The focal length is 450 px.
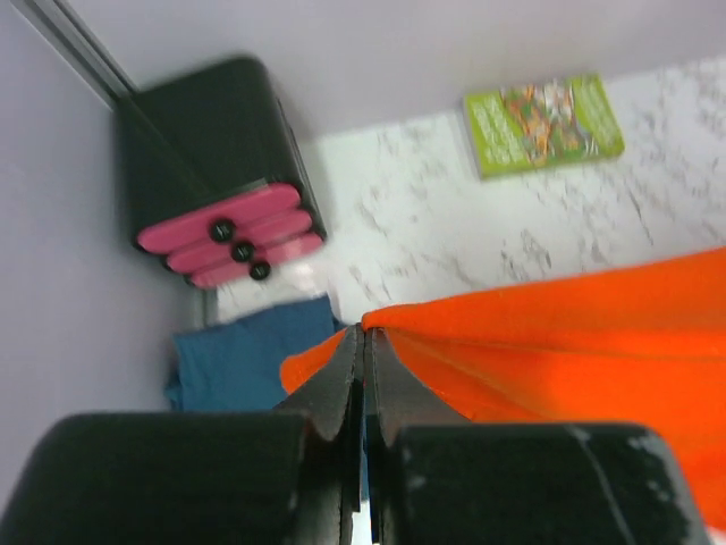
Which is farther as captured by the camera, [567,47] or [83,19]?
[567,47]

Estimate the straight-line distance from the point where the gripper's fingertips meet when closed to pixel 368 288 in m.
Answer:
0.448

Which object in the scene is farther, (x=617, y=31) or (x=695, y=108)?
(x=695, y=108)

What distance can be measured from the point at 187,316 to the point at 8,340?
0.281 metres

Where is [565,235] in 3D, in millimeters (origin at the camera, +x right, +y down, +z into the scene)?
(262, -52, 591)

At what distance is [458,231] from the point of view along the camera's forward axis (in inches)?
24.06

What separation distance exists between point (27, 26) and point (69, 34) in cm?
3.9

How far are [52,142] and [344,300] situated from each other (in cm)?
36.0

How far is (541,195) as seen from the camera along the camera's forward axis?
2.020ft

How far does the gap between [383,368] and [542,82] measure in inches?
26.58

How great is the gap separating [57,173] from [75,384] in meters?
0.202

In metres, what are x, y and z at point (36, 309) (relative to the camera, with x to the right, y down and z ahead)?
(-0.280, 0.029, 0.370)

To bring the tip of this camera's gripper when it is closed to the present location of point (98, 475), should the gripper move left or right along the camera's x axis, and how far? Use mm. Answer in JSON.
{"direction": "left", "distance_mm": 18}

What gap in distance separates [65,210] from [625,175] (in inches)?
26.75

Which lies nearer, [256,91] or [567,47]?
[256,91]

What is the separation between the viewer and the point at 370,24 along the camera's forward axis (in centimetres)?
52.4

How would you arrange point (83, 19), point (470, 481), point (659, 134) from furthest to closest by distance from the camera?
1. point (659, 134)
2. point (83, 19)
3. point (470, 481)

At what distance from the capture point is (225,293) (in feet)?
2.029

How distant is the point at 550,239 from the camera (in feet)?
1.941

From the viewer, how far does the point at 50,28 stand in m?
0.442

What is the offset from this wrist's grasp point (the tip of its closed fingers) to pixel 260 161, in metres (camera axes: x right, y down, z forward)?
(-0.114, -0.138, 0.323)

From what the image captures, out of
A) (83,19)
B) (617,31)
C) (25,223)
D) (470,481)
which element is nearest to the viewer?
(470,481)

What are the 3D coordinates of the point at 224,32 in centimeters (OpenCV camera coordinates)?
(-16.6, -27.6, 50.3)

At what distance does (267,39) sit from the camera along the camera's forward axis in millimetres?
521

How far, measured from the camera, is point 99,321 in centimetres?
44.4

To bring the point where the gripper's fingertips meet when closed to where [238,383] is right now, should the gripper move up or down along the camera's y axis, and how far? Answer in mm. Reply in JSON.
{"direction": "down", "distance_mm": 112}

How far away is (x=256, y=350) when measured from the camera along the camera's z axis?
21.32 inches
